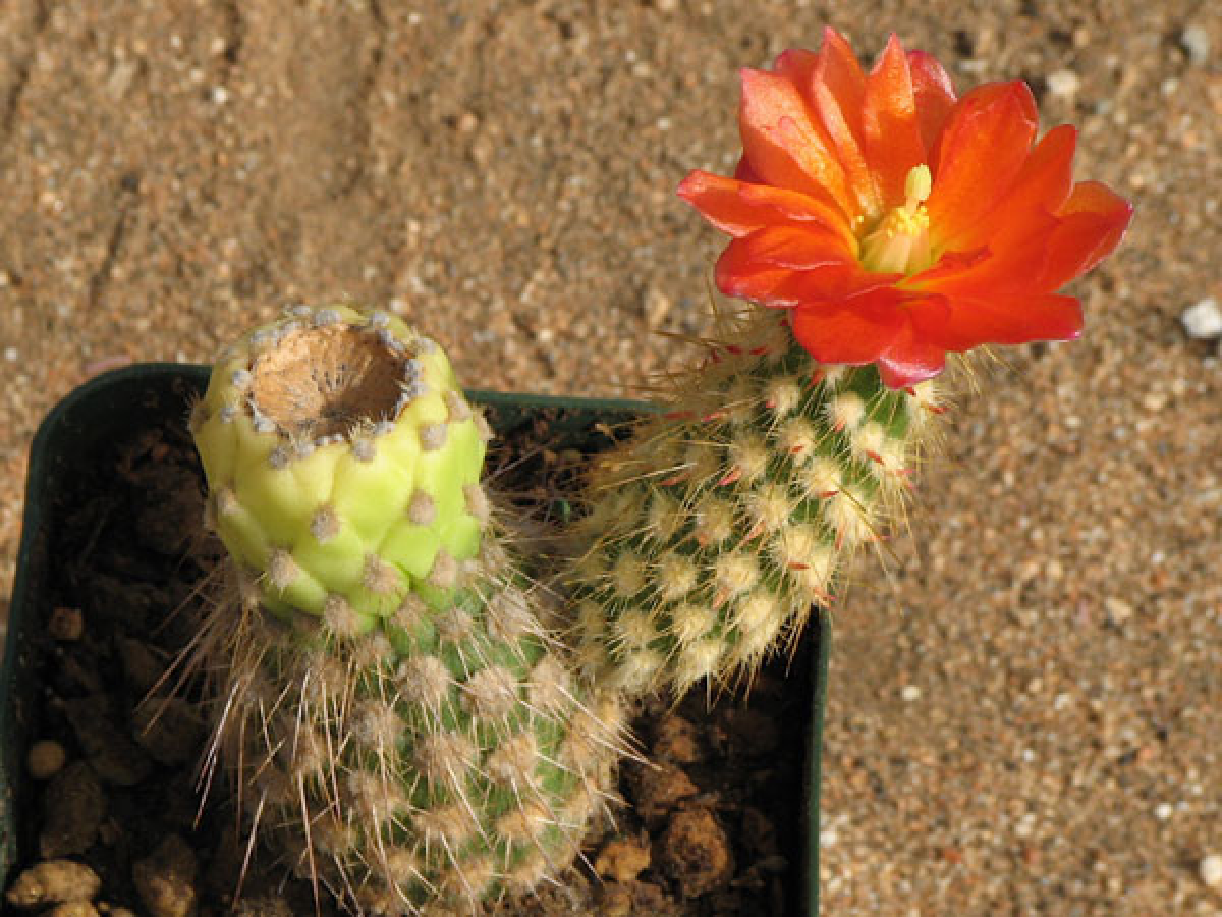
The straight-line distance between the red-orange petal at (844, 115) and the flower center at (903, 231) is 1.5cm.
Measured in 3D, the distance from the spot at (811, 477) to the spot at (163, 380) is 10.3cm.
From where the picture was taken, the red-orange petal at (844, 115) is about 19.3cm away.
